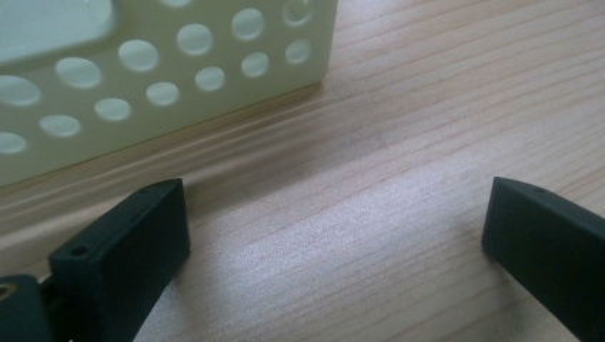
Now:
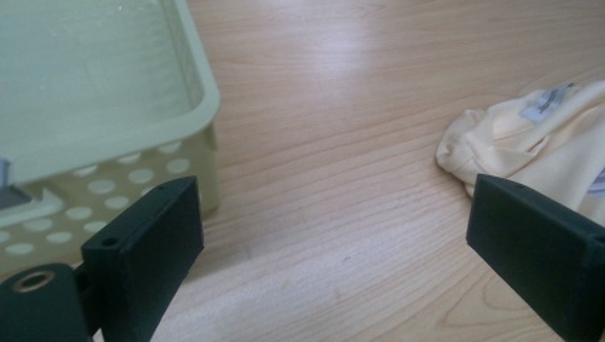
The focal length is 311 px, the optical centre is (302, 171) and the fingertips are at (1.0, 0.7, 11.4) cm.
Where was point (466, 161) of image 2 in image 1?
out of view
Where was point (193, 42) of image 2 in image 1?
out of view
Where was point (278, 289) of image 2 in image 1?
[437, 186]
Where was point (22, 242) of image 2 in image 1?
[59, 114]
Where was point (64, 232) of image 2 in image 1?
[119, 101]
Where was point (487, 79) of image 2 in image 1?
out of view
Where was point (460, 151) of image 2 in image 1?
out of view
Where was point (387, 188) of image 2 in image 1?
[562, 52]
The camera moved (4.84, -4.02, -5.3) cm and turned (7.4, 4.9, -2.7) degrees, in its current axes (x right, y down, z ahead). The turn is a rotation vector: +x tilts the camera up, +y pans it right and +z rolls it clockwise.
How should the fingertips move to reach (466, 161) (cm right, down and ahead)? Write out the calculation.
Match in image 1: out of view, so can't triangulate
Estimated depth ≈ 19.5 cm
Right of the camera = (x - centre x) · depth / focal length = (466 - 302) · 19.5 / 311 = 10.3 cm
Down from the camera = (y - centre y) · depth / focal length = (161 - 171) · 19.5 / 311 = -0.6 cm
From the fingertips = (right, down, depth) - fingertips = (10.3, -0.6, 19.5) - (1.0, 0.7, 11.4) = (9.3, -1.3, 8.1) cm
Between the fingers? no
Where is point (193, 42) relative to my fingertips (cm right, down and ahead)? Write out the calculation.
Match in image 1: out of view, so can't triangulate
Estimated depth ≈ 13.5 cm
Right of the camera = (x - centre x) · depth / focal length = (193 - 302) · 13.5 / 311 = -4.7 cm
Down from the camera = (y - centre y) · depth / focal length = (42 - 171) · 13.5 / 311 = -5.6 cm
From the fingertips = (right, down, depth) - fingertips = (-4.7, -5.6, 13.5) - (1.0, 0.7, 11.4) = (-5.7, -6.3, 2.1) cm
Between the fingers? no
